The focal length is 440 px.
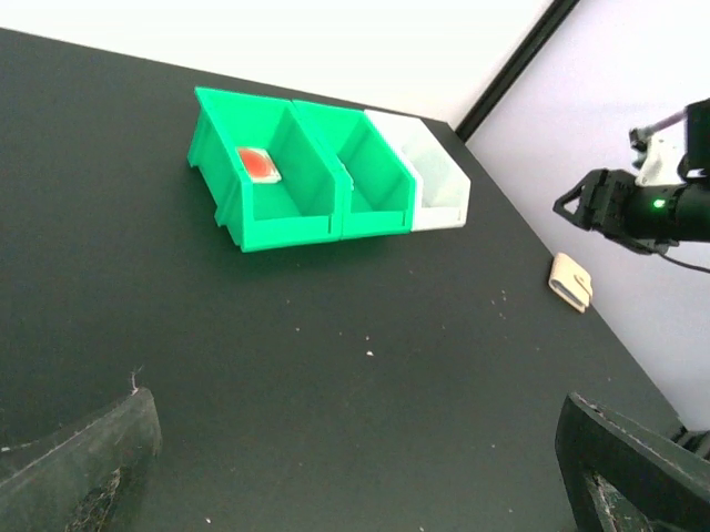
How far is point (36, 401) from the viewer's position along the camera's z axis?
284 mm

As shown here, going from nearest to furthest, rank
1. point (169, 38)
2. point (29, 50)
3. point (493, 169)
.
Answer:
point (29, 50) → point (169, 38) → point (493, 169)

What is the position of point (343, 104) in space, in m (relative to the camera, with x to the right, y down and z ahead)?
(-0.023, -0.301, 0.791)

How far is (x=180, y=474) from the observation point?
298mm

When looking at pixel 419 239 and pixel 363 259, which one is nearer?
pixel 363 259

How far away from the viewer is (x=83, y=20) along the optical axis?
52.8 cm

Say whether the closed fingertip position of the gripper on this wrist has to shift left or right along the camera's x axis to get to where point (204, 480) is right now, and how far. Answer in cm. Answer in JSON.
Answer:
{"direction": "left", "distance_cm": 10.7}

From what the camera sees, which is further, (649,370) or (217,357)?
(649,370)

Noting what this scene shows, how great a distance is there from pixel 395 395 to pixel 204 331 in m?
0.191

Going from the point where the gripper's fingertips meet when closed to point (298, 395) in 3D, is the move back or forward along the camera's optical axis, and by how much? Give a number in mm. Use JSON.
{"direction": "forward", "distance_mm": 283}

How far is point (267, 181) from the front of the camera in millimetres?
528

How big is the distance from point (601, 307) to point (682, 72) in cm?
40.6

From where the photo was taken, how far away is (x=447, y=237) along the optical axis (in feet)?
2.149

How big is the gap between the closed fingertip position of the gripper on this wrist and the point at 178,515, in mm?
256

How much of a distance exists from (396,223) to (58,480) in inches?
19.73

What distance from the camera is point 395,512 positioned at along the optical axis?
35.4cm

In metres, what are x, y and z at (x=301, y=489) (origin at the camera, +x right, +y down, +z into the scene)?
(-0.042, 0.167, 0.330)

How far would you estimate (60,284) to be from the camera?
1.111 feet

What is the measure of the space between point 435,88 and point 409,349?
0.619 metres

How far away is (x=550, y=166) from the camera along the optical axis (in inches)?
33.74

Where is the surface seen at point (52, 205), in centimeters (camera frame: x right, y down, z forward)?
(-26.6, -5.6, 37.7)

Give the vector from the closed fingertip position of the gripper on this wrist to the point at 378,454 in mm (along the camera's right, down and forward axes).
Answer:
(19, 129, 283)

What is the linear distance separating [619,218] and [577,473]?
44.7 centimetres

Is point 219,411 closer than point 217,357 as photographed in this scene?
Yes

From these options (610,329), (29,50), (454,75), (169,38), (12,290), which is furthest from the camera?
(454,75)

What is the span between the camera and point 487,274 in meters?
0.646

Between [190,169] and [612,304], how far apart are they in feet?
2.421
